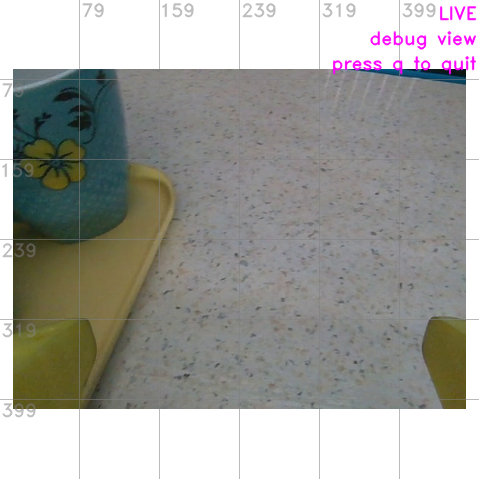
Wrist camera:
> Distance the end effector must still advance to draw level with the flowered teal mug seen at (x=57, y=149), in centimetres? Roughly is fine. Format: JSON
{"result_cm": 6}
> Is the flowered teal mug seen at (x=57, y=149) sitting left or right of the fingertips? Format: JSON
{"result": "left"}
